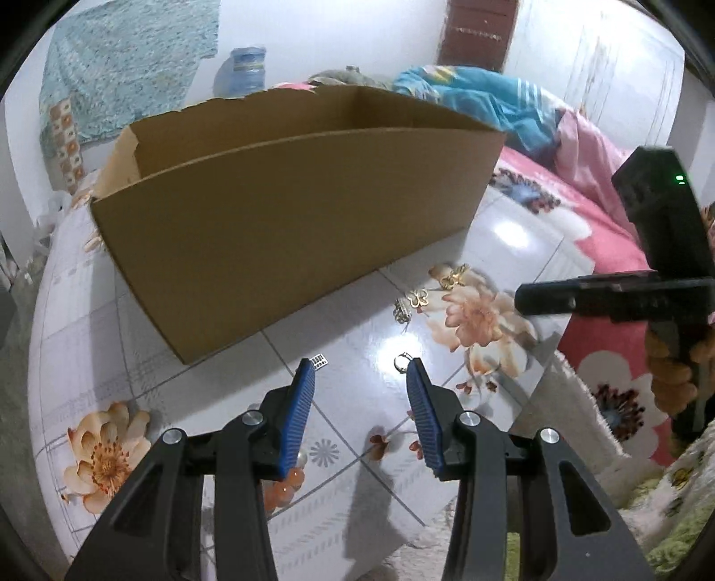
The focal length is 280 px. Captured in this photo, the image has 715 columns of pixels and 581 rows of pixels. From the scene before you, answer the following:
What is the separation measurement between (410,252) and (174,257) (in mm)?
187

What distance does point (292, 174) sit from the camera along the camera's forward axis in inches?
4.22

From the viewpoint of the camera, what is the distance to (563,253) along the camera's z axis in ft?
0.845

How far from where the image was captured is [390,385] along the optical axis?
15.8 cm

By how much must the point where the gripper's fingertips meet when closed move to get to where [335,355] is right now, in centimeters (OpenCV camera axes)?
(-1.3, -0.2, 3.6)

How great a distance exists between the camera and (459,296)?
0.213m

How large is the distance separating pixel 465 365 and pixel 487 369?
0.058 ft

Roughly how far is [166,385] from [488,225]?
13.39 inches

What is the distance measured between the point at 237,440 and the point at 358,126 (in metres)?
0.383

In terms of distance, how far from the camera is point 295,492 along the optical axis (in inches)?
4.37

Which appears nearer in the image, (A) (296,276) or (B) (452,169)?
(A) (296,276)

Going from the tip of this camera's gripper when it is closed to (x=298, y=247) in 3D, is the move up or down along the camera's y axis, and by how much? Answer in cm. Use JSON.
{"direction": "up", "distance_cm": 6.4}

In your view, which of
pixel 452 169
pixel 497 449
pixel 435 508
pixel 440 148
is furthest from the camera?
pixel 452 169

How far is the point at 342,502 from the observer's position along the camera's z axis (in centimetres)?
11.1

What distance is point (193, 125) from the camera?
0.199 meters

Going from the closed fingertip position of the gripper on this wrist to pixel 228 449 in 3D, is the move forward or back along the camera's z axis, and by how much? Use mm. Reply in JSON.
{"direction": "back", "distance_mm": 68}

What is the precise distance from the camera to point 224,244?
0.109 metres

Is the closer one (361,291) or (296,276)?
(296,276)

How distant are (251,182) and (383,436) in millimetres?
139

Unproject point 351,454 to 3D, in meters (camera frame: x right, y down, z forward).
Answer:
(-0.003, 0.080, 0.129)

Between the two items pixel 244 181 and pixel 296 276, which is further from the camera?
pixel 296 276

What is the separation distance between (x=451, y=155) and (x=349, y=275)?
0.114 meters

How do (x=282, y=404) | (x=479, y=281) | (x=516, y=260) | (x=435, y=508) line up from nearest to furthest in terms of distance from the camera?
(x=282, y=404)
(x=435, y=508)
(x=479, y=281)
(x=516, y=260)

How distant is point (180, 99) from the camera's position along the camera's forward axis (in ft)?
3.952

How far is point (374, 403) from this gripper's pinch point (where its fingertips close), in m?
0.031

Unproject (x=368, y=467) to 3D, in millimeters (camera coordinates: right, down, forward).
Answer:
(6, 86, 125)

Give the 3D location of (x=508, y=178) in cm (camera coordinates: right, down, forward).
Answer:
(23.5, -19.4, 35.5)
